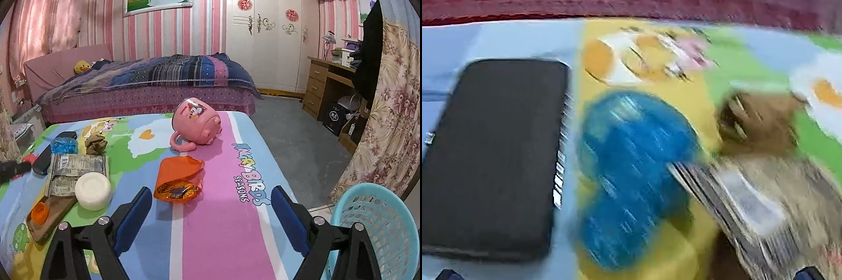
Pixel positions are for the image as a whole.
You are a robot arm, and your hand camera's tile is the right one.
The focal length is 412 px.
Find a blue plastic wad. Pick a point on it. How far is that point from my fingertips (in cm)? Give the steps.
Where the fingertips would meet: pixel (625, 267), depth ≈ 13.1 cm
Blue plastic wad: pixel (632, 179), depth ≈ 18.8 cm
Ahead = object depth - fingertip depth = 18.8 - 13.1 = 5.7 cm
Right of the fingertips ≈ 0.3 cm
Down from the fingertips ≈ -2.6 cm
Straight-line distance = √(ahead² + right² + down²) = √(5.7² + 0.3² + (-2.6)²) = 6.3 cm
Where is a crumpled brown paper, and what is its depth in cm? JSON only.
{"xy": [758, 120], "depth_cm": 22.8}
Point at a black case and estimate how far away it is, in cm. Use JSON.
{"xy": [490, 163], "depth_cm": 21.5}
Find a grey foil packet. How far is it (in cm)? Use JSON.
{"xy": [772, 217], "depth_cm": 17.5}
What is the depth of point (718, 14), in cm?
99.5
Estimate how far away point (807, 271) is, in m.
0.10
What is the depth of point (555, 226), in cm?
20.7
